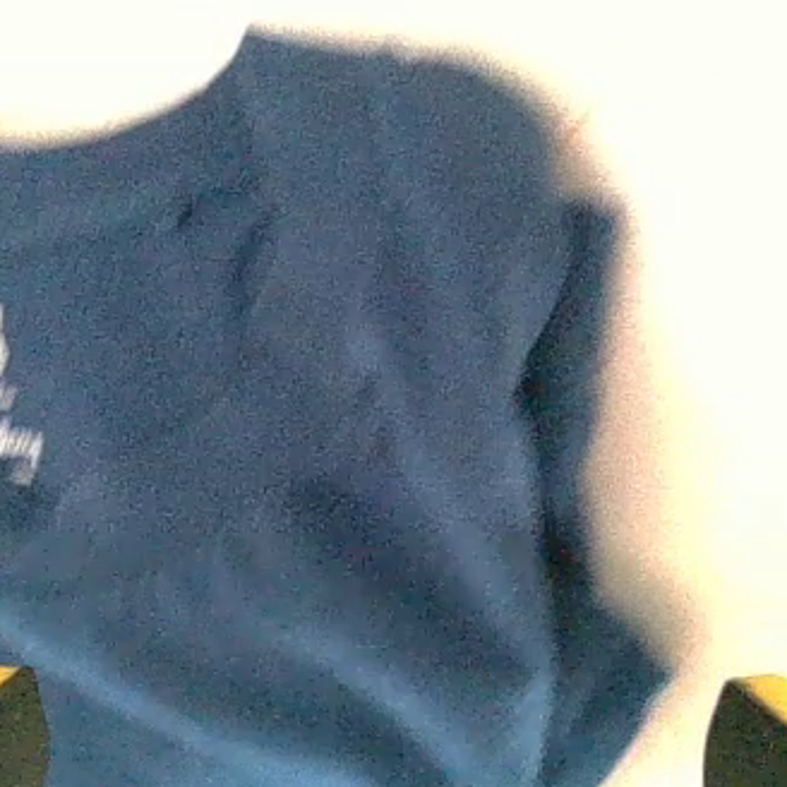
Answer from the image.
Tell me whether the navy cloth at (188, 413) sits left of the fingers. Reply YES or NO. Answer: YES
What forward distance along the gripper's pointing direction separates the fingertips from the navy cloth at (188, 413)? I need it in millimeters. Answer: 89
